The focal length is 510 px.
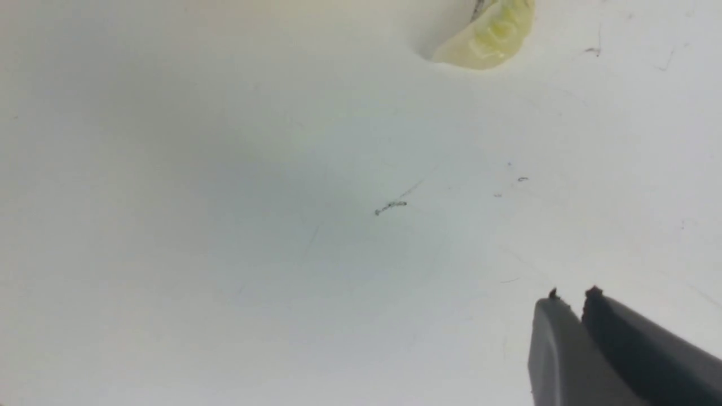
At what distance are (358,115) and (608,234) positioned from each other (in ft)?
0.437

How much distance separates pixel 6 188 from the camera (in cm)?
31.5

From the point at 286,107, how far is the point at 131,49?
0.379 feet

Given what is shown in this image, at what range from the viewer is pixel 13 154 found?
0.319 m

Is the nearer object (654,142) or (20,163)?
(654,142)

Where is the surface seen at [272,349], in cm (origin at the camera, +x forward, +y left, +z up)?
(24.9, 4.8, -6.7)

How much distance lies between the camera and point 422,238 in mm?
244

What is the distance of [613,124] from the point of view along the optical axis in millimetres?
236

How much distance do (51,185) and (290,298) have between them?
0.170 meters

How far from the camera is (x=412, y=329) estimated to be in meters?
0.235

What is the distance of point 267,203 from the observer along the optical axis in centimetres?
26.9

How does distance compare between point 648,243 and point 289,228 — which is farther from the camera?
point 289,228

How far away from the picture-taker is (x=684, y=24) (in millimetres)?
239

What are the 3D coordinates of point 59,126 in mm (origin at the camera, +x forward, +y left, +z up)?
(316, 192, 53)

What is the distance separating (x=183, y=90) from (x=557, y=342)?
0.269 meters

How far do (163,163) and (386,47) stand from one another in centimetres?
14.0

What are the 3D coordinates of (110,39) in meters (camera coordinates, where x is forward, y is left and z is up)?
(0.322, 0.164, 0.108)

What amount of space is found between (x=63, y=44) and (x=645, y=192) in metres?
0.350

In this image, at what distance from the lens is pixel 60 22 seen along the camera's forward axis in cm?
33.6

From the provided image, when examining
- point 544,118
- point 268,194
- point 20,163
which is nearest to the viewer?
point 544,118

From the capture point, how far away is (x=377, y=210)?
0.830ft

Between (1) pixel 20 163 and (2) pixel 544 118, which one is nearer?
(2) pixel 544 118

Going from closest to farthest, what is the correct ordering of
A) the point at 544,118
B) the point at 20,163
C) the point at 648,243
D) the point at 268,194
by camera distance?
the point at 648,243
the point at 544,118
the point at 268,194
the point at 20,163
